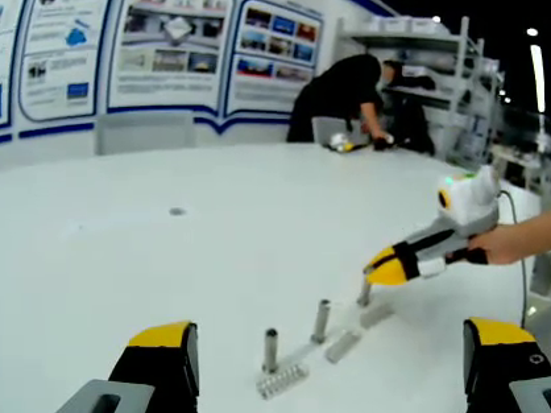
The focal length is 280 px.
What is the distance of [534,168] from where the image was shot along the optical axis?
326.4 centimetres

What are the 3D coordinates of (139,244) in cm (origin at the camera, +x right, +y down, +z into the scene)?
(-23.3, 6.5, 43.1)

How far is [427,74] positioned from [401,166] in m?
1.55

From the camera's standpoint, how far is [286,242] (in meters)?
0.49

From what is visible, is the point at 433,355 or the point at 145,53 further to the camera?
the point at 145,53

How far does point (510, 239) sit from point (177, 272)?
445mm

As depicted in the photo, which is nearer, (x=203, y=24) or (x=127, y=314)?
(x=127, y=314)

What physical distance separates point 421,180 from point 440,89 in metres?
1.76

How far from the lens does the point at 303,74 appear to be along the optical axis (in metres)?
2.60

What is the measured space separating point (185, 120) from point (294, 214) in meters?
0.75

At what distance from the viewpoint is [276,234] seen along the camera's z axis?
0.52 metres

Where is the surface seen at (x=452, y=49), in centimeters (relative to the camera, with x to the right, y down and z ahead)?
(165.0, -153.5, 198.3)

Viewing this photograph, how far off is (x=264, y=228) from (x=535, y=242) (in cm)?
45.0

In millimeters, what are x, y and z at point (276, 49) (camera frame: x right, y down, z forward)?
(-45, -1448, 2314)

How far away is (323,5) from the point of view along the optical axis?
7.704ft

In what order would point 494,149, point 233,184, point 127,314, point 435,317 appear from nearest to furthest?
1. point 127,314
2. point 435,317
3. point 233,184
4. point 494,149

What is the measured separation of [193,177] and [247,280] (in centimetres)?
47.4

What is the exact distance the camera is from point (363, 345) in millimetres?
281

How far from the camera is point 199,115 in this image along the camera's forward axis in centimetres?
220.6

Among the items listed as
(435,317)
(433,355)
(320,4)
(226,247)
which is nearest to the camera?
(433,355)

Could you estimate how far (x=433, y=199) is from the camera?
78.8cm

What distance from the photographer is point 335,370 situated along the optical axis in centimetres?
24.9

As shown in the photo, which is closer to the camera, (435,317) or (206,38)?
(435,317)
